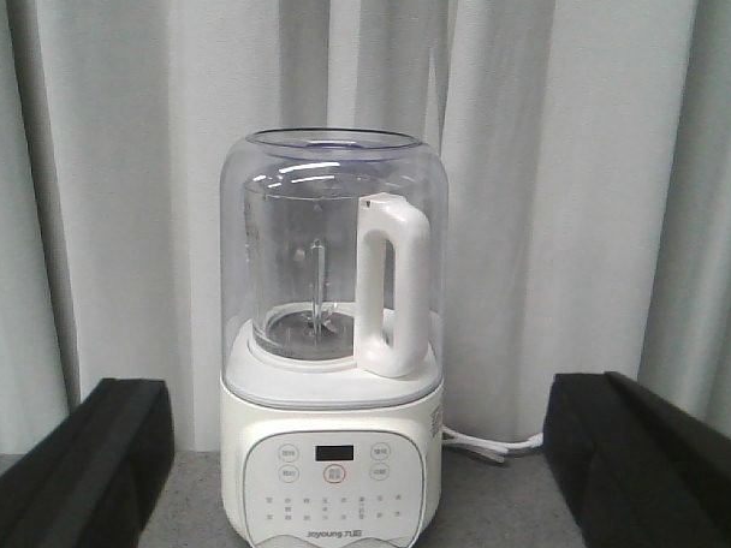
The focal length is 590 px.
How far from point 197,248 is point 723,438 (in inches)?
22.74

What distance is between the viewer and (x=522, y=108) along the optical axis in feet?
2.031

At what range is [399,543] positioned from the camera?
50.8 cm

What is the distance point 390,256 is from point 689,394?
1.480ft

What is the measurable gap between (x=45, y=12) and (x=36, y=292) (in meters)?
0.272

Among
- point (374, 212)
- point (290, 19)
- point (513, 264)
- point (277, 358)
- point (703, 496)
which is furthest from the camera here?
point (513, 264)

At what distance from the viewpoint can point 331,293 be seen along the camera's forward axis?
52.9cm

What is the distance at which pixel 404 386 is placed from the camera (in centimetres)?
49.7

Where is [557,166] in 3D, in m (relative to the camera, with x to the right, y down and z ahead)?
(0.203, -0.114, 0.634)

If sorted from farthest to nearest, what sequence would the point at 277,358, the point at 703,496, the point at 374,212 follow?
the point at 277,358 > the point at 374,212 > the point at 703,496

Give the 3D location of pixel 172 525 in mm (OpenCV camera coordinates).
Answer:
(-184, 240, 580)

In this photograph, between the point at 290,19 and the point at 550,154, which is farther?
the point at 550,154

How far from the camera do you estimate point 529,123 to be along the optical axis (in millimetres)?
625

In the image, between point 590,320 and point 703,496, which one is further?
point 590,320

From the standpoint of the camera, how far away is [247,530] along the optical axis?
0.498 meters

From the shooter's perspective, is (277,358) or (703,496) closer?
(703,496)

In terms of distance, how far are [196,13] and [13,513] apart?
56.4cm

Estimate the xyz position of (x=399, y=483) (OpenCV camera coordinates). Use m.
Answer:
(0.028, 0.170, 0.491)

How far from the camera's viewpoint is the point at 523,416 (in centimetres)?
71.2

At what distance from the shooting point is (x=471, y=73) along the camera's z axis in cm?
59.1

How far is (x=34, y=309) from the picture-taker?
62.2 cm

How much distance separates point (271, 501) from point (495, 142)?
40.7 centimetres

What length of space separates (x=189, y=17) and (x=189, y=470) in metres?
0.465
